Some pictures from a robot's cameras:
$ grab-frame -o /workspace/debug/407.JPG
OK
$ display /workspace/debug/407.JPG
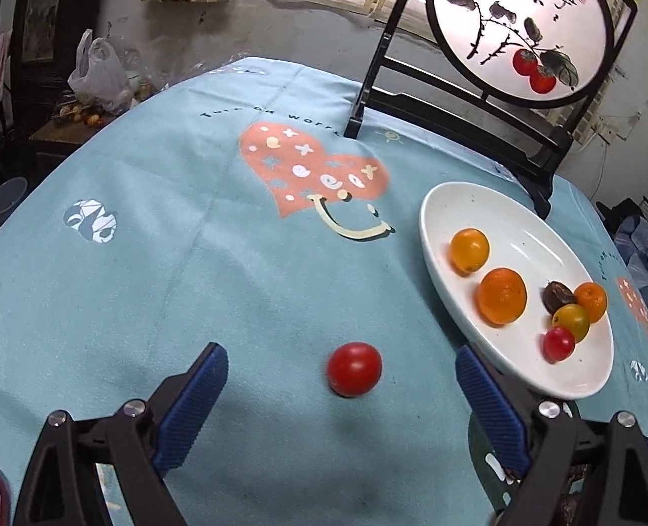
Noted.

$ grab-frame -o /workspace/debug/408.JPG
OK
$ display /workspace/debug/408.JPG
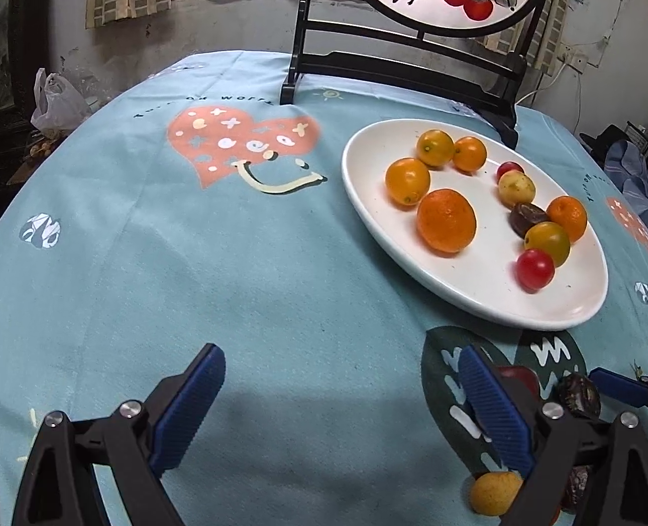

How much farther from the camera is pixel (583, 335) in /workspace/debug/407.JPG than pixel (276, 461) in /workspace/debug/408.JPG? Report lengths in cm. 8.2
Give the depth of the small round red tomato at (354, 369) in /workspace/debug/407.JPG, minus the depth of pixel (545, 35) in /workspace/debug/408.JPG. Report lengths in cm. -42.5
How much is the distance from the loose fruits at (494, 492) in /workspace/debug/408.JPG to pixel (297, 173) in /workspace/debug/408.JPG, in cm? 25.8
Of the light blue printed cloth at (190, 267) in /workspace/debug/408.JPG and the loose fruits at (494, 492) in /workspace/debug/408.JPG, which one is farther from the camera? light blue printed cloth
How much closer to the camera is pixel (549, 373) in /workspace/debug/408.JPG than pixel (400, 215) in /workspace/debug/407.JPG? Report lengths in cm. 12.8
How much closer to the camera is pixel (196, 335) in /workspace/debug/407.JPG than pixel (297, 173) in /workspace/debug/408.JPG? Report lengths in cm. 8.9
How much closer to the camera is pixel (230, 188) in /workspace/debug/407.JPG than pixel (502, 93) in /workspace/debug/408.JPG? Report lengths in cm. 15.4
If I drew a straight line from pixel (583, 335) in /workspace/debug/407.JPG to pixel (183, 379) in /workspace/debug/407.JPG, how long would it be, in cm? 30.7
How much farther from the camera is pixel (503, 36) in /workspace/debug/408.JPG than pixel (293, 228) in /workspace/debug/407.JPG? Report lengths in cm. 35.9
